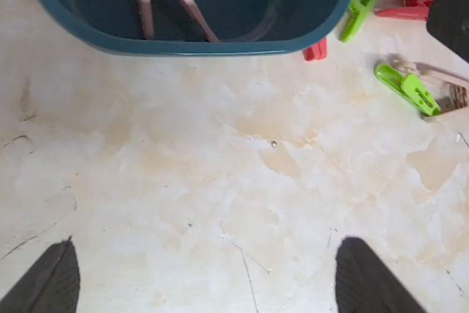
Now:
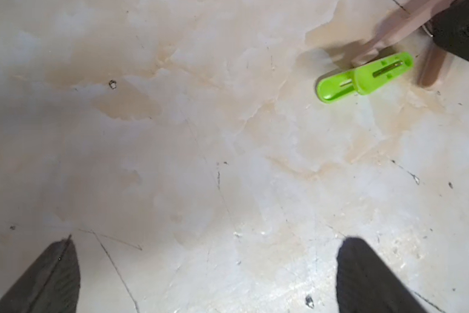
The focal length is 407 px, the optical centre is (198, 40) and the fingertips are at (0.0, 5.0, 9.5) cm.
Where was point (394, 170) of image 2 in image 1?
[447, 279]
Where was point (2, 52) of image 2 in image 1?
[209, 95]
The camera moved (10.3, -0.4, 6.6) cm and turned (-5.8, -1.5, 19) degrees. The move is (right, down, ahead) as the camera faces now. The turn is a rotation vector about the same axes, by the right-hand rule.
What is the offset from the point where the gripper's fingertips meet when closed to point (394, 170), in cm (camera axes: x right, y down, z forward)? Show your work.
Match in image 1: (447, 279)
Lens distortion: small
With the camera's turn undone = (447, 279) rotated by (5.8, 1.5, -19) degrees = (507, 140)
Shift in x = 507 - 394 = 113 px
Pixels from centre = 507 - 198 = 309 px
Depth = (focal length * move right - pixels from centre * move ahead) / shift = (407 * 10.3 - 309 * 6.6) / 113 = (4192.1 - 2039.4) / 113 = 2152.7 / 113 = 19.1 cm
Right of the camera ~ 9.1 cm
Down from the camera ~ 5.7 cm
From the fingertips = (right, down, depth) - fingertips = (9.1, 5.7, 19.1) - (0.0, 5.0, 9.5) = (9.1, 0.7, 9.6) cm
Would the fingertips close on that exact spot? no
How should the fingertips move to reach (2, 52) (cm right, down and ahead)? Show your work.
Match in image 1: (209, 95)
Lens distortion: small
With the camera's turn undone = (209, 95) rotated by (5.8, 1.5, -19) degrees = (230, 46)
Shift in x = 230 - 2 = 228 px
Pixels from centre = 230 - 198 = 32 px
Depth = (focal length * move right - pixels from centre * move ahead) / shift = (407 * 10.3 - 32 * 6.6) / 228 = (4192.1 - 211.2) / 228 = 3980.9 / 228 = 17.5 cm
Right of the camera = (x - centre x) * depth / focal length = (2 - 198) * 17.5 / 407 = -8.4 cm
Down from the camera = (y - centre y) * depth / focal length = (52 - 40) * 17.5 / 407 = 0.5 cm
From the fingertips = (right, down, depth) - fingertips = (-8.4, 0.5, 17.5) - (0.0, 5.0, 9.5) = (-8.4, -4.5, 8.0) cm
Would the fingertips close on that exact spot? no
